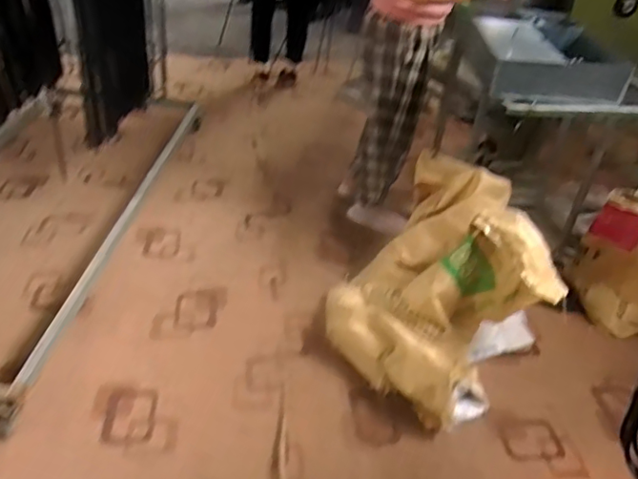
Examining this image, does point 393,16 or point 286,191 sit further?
point 286,191

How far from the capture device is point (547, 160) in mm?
2565

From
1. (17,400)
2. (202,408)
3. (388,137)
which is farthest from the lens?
(388,137)

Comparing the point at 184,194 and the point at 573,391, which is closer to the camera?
the point at 573,391

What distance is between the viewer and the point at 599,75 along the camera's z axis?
5.702 ft

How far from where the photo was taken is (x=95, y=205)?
7.735 feet

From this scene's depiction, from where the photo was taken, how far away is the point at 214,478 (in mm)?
1461

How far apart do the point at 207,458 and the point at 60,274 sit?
3.158 ft

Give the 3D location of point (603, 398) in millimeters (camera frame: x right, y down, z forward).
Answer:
(936, 523, 1861)

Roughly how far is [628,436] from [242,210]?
1727 millimetres

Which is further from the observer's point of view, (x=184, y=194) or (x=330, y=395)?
(x=184, y=194)

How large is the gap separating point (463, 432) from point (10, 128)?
225.1 centimetres

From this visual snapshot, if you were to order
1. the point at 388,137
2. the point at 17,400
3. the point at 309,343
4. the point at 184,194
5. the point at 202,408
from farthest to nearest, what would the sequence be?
the point at 184,194 > the point at 388,137 > the point at 309,343 > the point at 202,408 > the point at 17,400

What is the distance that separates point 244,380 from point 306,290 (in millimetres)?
453

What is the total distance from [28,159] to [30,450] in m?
1.556

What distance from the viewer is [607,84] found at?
172.0cm

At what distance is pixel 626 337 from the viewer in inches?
83.53

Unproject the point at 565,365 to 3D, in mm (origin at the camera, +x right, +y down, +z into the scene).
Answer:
(860, 442, 1973)

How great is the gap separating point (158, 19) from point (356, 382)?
1.788 meters

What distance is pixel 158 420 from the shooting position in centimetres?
160.0

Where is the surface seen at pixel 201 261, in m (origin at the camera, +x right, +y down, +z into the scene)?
(-0.454, 0.087, 2.150)

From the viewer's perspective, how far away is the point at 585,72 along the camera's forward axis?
1.763 metres

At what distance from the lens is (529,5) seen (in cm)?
214.5
